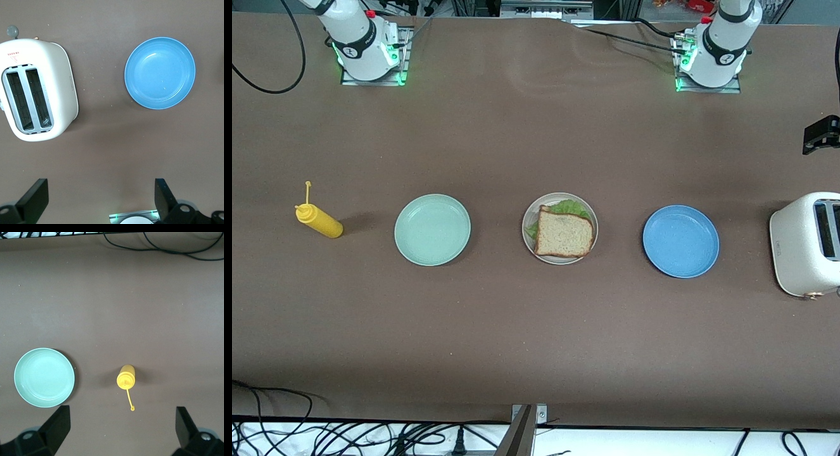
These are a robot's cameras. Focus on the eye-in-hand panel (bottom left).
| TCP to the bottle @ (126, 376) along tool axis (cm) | 29.3 |
